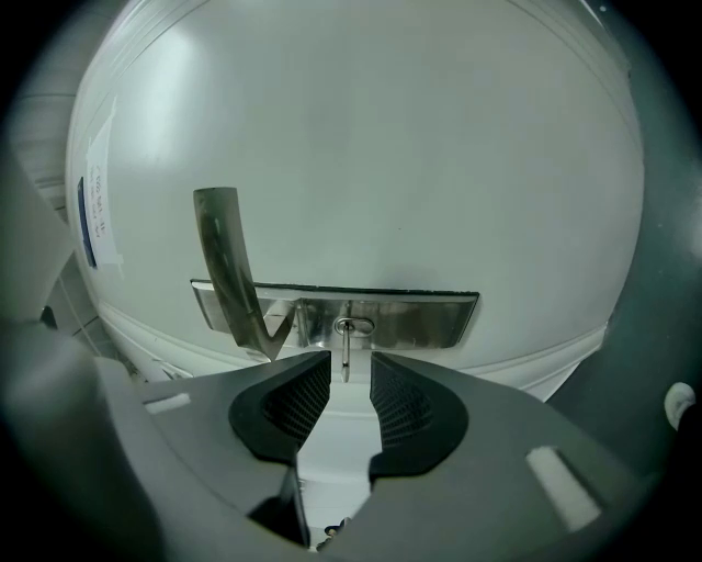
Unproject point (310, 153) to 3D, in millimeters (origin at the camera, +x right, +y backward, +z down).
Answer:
(-27, -97, -85)

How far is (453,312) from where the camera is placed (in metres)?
0.149

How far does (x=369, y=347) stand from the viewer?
0.552 ft

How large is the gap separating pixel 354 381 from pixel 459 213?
221 mm

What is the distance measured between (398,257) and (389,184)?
0.055 meters

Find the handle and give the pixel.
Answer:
[227, 270]

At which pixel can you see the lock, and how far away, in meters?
(422, 319), 0.153 meters

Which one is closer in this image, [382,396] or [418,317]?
[382,396]

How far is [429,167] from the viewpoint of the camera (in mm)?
100

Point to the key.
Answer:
[344,349]

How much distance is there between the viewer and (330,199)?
11.1 centimetres

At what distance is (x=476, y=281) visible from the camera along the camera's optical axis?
13.6 centimetres

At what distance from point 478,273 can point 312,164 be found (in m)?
0.168

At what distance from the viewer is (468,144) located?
89 mm

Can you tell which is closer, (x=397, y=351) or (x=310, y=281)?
(x=310, y=281)

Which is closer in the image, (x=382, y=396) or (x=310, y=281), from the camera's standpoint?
(x=382, y=396)

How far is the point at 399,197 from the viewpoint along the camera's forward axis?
0.362 feet

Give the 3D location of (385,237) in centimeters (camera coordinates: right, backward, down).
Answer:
(2.7, -12.3, -3.0)

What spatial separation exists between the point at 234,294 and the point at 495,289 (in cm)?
22.8

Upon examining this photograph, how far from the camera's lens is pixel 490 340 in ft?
0.562
